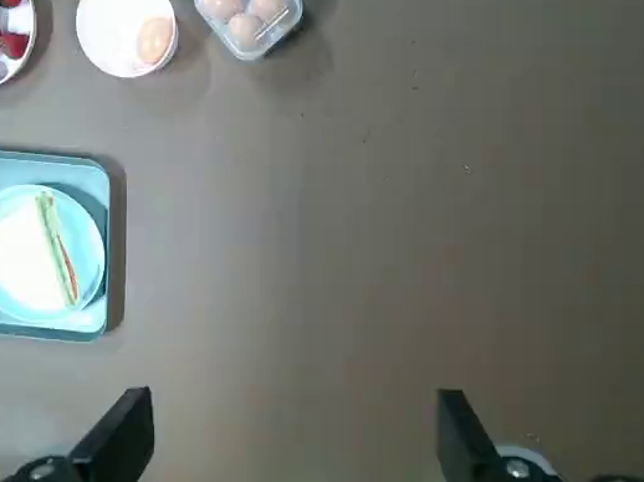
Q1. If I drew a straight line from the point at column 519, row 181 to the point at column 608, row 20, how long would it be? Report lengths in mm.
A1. That's roughly 218mm.

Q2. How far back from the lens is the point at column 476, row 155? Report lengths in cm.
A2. Estimated at 60cm.

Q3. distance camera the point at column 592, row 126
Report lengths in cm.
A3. 59cm or so.

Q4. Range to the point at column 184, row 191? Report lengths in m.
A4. It's roughly 0.63m from the lens.

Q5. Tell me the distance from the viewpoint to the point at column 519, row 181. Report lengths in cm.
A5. 61cm.

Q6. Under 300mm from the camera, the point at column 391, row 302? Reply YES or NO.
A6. NO

